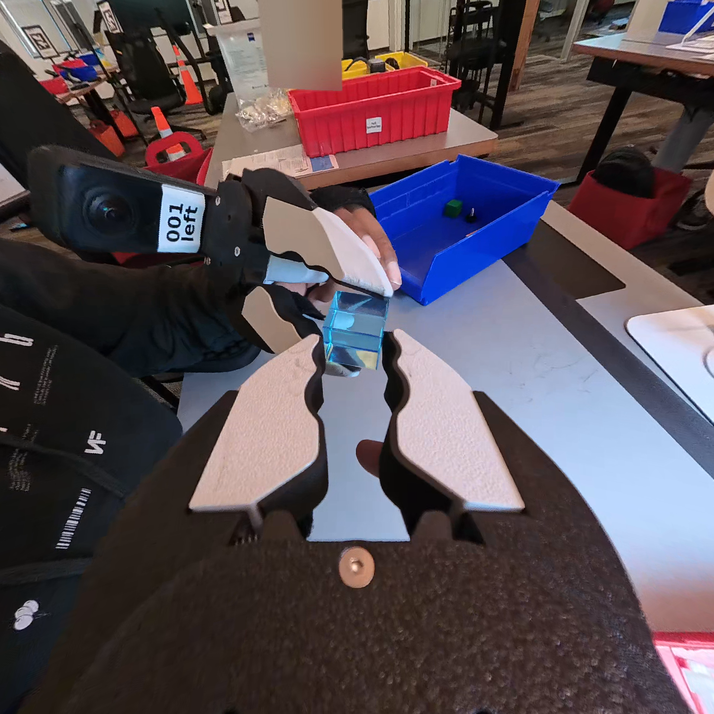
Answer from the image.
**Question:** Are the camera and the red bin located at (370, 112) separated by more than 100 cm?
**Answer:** Nope.

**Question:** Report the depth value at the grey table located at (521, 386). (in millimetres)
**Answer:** 378 mm.

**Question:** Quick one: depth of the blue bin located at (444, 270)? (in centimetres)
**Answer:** 43.8 cm.

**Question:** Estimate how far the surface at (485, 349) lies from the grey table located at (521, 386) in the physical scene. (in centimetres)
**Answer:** 6.9 cm.

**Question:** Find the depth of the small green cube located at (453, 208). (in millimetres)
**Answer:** 619 mm.

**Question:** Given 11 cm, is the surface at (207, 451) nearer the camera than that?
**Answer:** Yep.

